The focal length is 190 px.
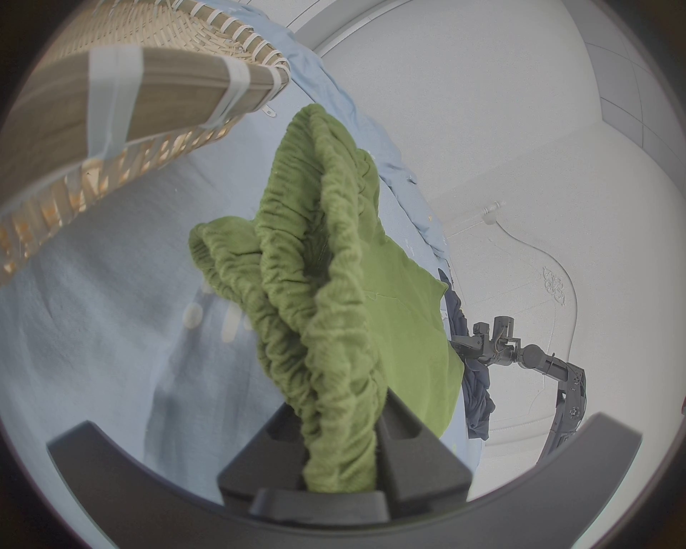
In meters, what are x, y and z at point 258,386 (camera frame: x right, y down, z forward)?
(-0.042, 0.055, 0.078)

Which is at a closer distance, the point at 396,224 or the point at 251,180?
the point at 251,180

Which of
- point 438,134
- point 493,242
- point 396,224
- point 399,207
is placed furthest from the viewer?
point 438,134

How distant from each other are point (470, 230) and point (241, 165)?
1.425m

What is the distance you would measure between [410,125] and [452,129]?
35.4cm

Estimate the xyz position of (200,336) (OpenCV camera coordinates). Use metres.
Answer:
(-0.062, 0.027, 0.066)

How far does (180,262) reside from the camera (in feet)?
0.222

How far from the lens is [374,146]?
47.1 cm

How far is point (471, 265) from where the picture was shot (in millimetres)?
1025

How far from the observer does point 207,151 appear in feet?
0.310

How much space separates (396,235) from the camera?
38.2 cm

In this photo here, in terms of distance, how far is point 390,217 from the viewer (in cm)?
40.6

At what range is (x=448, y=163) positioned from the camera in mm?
1342

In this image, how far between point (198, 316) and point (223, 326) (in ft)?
0.042

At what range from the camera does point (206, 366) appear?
64mm

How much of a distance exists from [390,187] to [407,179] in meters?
0.133

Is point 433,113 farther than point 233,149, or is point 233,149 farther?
point 433,113

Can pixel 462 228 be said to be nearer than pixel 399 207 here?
No

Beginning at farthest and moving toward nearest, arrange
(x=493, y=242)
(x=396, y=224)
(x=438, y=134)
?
(x=438, y=134), (x=493, y=242), (x=396, y=224)

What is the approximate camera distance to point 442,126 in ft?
3.613

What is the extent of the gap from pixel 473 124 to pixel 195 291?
1.903 m

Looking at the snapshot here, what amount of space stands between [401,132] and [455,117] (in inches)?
18.18

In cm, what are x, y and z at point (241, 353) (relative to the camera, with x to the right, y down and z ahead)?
(-4.9, 3.8, 7.8)
